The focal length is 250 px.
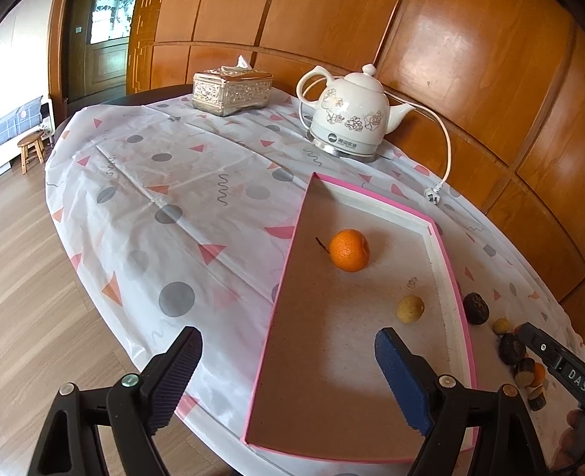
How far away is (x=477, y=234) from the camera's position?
0.41 m

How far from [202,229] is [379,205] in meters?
0.23

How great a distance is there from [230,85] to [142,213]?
375 mm

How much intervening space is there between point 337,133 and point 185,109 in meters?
0.35

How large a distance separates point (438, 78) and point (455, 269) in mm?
413

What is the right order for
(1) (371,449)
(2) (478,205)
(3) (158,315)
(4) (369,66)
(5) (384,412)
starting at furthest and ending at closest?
(2) (478,205)
(4) (369,66)
(3) (158,315)
(5) (384,412)
(1) (371,449)

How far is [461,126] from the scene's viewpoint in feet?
1.33

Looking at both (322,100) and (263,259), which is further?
(322,100)

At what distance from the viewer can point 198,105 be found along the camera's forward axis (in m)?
0.50

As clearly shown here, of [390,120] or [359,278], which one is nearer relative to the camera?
[359,278]

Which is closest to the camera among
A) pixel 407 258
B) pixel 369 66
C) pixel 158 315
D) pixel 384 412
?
pixel 384 412

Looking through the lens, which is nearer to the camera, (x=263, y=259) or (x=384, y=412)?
(x=384, y=412)

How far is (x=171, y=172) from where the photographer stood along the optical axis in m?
0.29

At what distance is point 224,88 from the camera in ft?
1.45

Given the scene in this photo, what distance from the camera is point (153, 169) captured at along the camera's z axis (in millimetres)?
290

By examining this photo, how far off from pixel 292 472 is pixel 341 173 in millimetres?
382

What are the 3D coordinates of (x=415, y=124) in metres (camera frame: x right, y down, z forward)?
(0.280, -0.265, 0.472)

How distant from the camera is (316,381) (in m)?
0.15

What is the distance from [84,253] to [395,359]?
0.952ft

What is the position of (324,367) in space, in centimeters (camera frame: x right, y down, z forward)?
(2.4, 9.4, 16.3)

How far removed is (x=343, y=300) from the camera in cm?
21.1

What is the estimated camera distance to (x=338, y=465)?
0.386 ft

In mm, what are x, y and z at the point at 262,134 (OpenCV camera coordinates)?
(-56, -198, 438)
